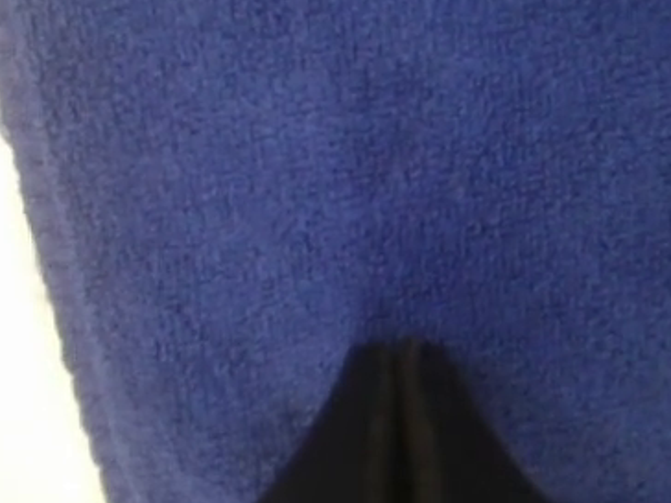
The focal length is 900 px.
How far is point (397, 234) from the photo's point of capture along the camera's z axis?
4.62 inches

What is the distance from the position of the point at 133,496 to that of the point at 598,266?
7.6 cm

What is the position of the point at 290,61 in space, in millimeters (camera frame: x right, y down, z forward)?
(-6, -24, 112)

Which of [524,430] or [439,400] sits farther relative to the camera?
[524,430]

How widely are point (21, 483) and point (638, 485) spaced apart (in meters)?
0.090

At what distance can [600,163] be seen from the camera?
0.110 meters

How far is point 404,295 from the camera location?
12.0 cm

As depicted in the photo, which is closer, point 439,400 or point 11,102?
point 439,400

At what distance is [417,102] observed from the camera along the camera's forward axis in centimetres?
11.1

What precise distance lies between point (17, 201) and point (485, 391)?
6.9cm

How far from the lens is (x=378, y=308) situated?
121mm

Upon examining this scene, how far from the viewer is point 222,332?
0.125 m

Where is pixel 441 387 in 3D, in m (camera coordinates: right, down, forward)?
(0.012, 0.015, 0.103)

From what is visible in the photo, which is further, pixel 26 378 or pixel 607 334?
pixel 26 378

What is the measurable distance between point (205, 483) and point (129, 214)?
0.041 m

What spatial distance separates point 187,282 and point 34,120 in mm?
29

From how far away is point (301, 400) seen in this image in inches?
4.99

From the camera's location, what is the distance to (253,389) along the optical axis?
127 mm

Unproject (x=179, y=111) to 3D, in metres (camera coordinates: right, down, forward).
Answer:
(-0.020, -0.018, 0.116)

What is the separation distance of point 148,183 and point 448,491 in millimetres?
59

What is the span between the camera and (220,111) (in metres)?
0.115
